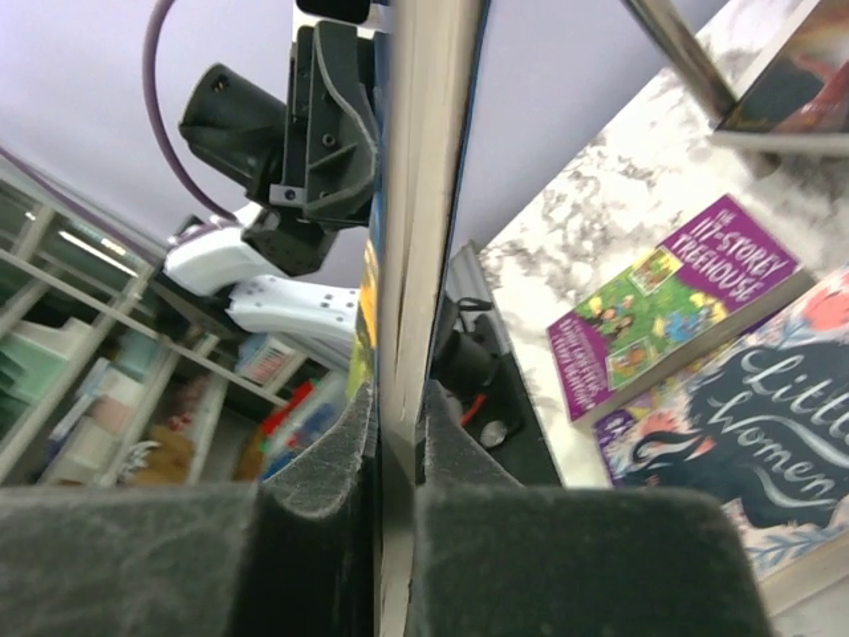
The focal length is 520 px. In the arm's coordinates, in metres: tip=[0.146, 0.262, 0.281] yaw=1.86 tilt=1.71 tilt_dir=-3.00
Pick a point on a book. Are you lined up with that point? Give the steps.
Book: pixel (718, 275)
Going straight down, the gripper lands at: (754, 612)
Error right in the picture: about 0.076 m (as if seen from straight overhead; perspective puts the point's pixel left of the landing spot)
Error up in the picture: about 0.225 m
Picture right, in the arm's axes = (cos(yaw), sin(yaw)) = (cos(1.86), sin(1.86)) = (-0.285, 0.958)
Picture up, in the arm's axes = (-sin(yaw), cos(yaw)) = (-0.958, -0.285)
Move = error right * picture right + error up * picture up = 0.076 * (-0.285, 0.958) + 0.225 * (-0.958, -0.285) = (-0.237, 0.009) m
New position = tip + move = (0.146, 0.262) + (-0.237, 0.009) = (-0.091, 0.271) m
Distance to move = sqrt((-0.237)^2 + 0.009^2) = 0.237 m
Lined up (within 0.02 m)? 0.237 >= 0.02, so no
